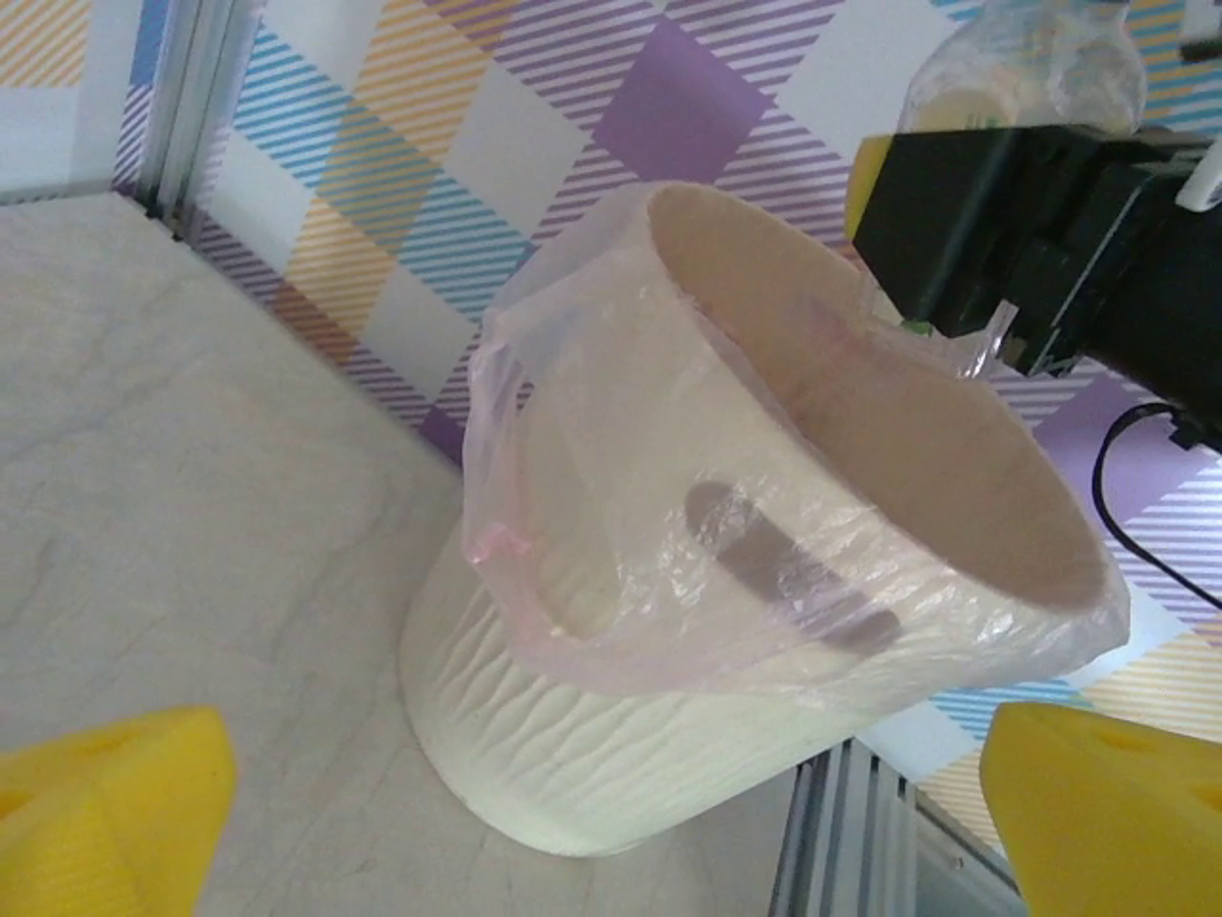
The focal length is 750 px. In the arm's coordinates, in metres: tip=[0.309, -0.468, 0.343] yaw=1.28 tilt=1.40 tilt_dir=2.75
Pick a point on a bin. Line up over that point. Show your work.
Bin: pixel (631, 746)
Spot straight below the gripper: below the picture
Offset right in the picture ~ 0.125 m
Offset up in the picture ~ 0.137 m
Picture right, in the arm's axes = (cos(yaw), sin(yaw)) = (cos(1.28), sin(1.28)) = (0.287, 0.958)
Picture up, in the arm's axes = (-sin(yaw), cos(yaw)) = (-0.958, 0.287)
Move = offset right * picture right + offset up * picture up = 0.125 * (0.287, 0.958) + 0.137 * (-0.958, 0.287) = (-0.095, 0.159) m
New position = tip + move = (0.309, -0.468) + (-0.095, 0.159) = (0.214, -0.309) m
Distance to move = sqrt((-0.095)**2 + 0.159**2) = 0.185 m
Already lined up (within 0.02 m)? 0.185 >= 0.02, so no
